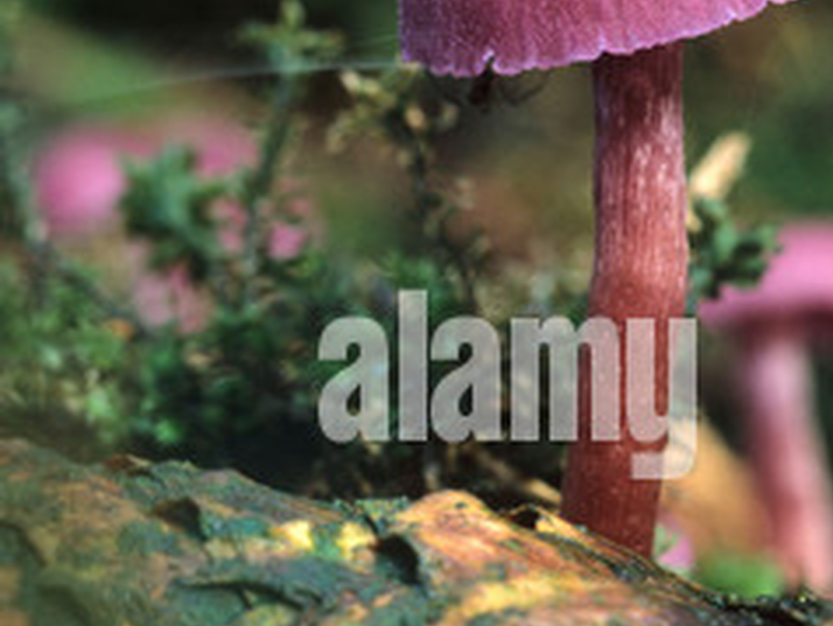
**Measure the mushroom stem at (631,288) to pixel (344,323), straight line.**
About 2.4 centimetres

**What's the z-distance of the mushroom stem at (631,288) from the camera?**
About 15.5 centimetres

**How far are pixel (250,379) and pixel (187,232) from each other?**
About 2.5 centimetres

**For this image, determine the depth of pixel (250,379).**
About 16.8 centimetres

